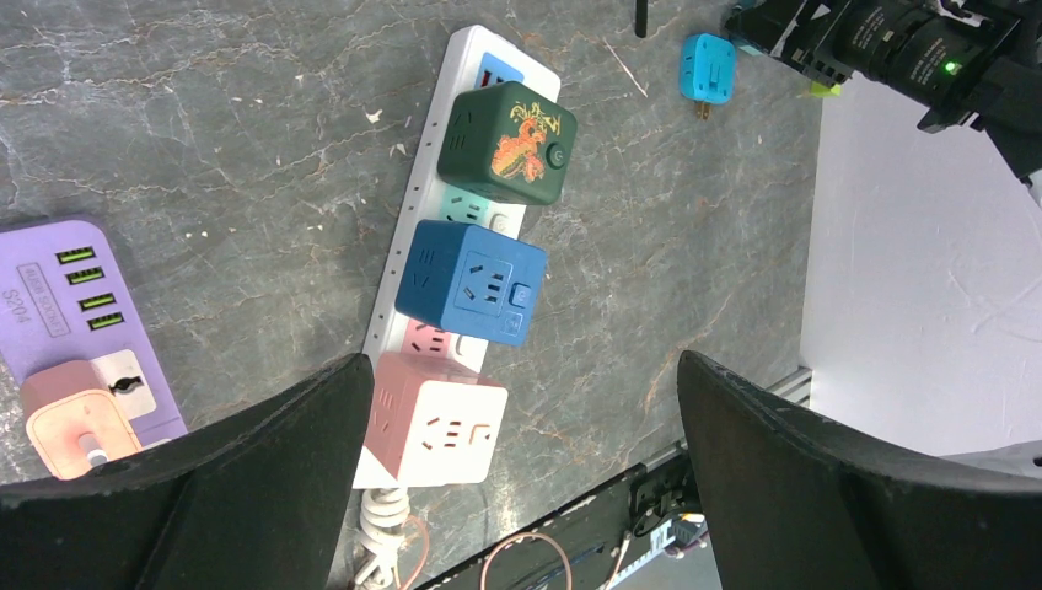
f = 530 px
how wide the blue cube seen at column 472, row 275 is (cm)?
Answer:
About 8.0 cm.
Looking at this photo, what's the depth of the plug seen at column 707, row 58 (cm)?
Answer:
48.7 cm.
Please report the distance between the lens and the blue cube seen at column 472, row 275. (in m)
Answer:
I'd estimate 0.286 m.
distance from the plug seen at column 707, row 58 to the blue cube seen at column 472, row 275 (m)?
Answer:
0.349 m or so.
